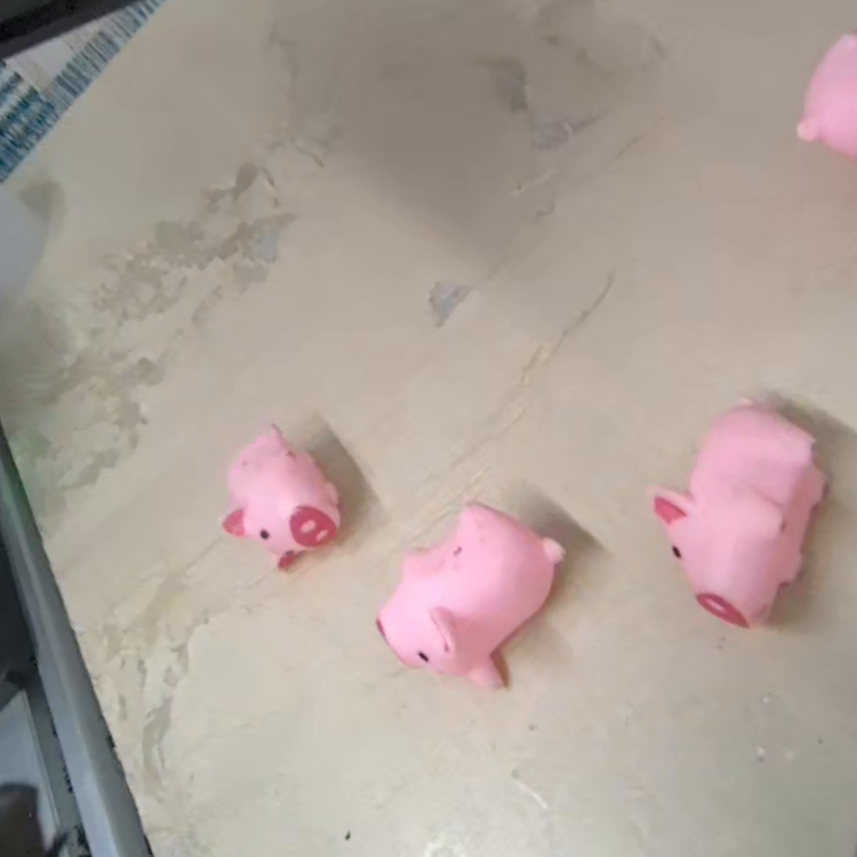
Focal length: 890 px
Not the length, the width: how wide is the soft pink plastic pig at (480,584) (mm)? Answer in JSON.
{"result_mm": 34}
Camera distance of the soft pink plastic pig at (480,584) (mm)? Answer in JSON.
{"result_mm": 218}
